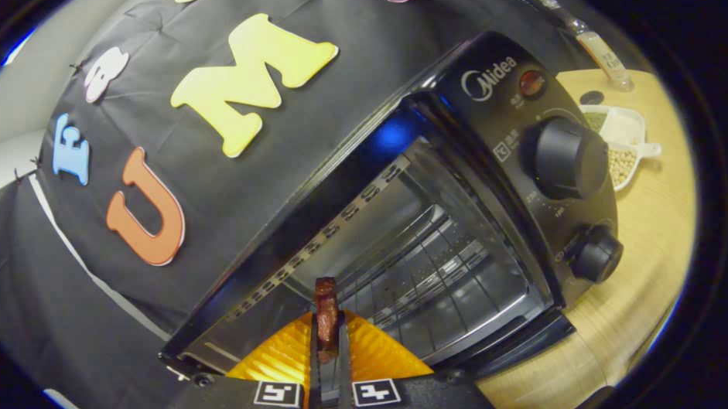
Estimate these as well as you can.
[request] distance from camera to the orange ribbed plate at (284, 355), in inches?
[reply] about 3.2 inches
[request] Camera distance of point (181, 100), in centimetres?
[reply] about 43.2 centimetres
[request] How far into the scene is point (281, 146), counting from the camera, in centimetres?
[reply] about 46.6 centimetres
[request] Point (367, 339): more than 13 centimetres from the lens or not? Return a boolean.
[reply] false
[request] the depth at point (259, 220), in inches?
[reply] about 19.2 inches
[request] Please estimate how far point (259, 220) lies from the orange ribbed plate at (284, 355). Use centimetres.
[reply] about 44.8 centimetres
